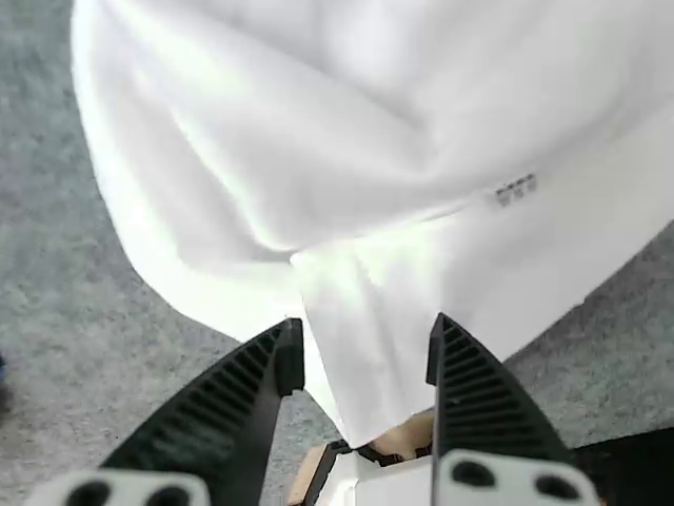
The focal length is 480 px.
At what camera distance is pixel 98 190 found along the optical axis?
151mm

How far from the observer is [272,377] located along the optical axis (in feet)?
0.37

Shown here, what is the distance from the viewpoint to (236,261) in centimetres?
16.5

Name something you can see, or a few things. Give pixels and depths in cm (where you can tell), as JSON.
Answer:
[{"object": "gray table", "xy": [53, 285], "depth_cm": 16.9}, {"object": "white shirt", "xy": [369, 137]}]

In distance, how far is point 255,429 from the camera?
0.10 meters

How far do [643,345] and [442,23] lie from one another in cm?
16.7

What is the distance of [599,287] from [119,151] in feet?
0.58

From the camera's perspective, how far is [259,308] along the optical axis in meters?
0.17

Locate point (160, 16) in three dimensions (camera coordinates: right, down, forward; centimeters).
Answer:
(-4.1, -5.8, 12.0)

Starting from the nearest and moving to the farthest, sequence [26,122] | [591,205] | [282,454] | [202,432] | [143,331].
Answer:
[202,432]
[26,122]
[591,205]
[143,331]
[282,454]

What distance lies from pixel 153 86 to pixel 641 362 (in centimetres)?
22.4

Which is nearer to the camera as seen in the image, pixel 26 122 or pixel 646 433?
pixel 26 122

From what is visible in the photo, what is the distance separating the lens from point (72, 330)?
181 millimetres

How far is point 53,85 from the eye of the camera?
0.13 m

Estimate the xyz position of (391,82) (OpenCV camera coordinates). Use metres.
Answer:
(0.018, -0.046, 0.134)

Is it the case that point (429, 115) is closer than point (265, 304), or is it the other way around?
point (429, 115)

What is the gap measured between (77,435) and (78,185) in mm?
128

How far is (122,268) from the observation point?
0.17 meters
